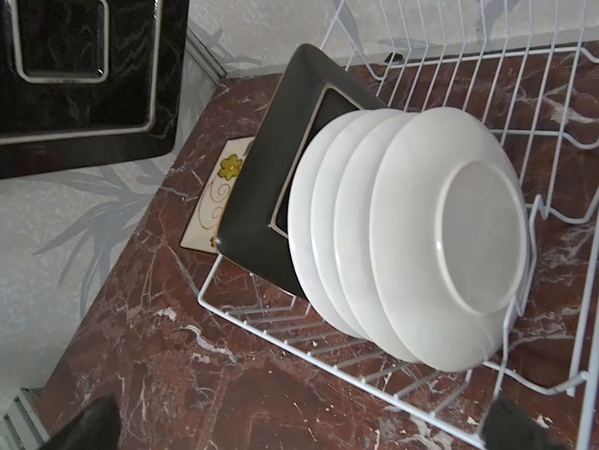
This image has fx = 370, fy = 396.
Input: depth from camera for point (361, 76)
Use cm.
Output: 60.1cm
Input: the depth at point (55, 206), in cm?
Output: 69.2cm
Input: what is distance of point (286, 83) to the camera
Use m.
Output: 0.319m
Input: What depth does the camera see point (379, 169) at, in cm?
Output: 26.5cm
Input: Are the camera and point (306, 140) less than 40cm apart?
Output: yep
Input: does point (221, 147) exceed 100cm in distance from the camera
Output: nope
